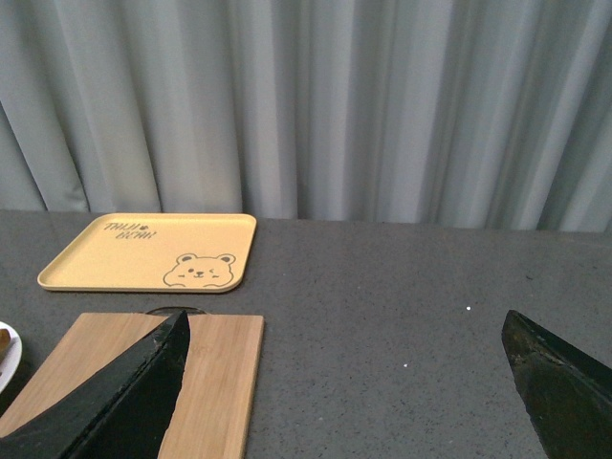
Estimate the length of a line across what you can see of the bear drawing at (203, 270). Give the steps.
Physical size ~ 9.3 cm
Edges: (171, 270), (230, 270)
Size in the image = 230 - 171 = 59 px
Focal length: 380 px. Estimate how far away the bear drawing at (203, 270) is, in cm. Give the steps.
Distance = focal length * physical size / size in the image = 380 * 9.3 / 59 = 59.9 cm
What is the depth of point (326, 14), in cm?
57.9
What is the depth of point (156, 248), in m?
0.653
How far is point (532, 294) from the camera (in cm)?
55.2
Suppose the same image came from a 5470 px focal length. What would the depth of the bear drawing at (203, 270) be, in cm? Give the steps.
Distance = focal length * physical size / size in the image = 5470 * 9.3 / 59 = 862.2 cm
